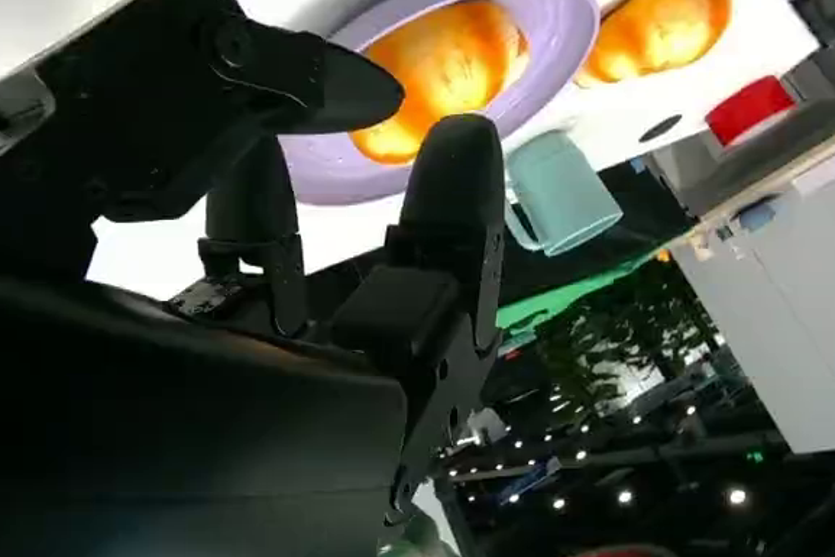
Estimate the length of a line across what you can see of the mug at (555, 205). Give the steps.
True size ≈ 10.8 cm
Opposite edges: (518, 150), (581, 243)
Size in pixels = sqrt((581 - 518)^2 + (243 - 150)^2) = 112 px
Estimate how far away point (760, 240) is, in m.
2.314
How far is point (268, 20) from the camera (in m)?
0.226
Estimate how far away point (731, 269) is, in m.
2.473
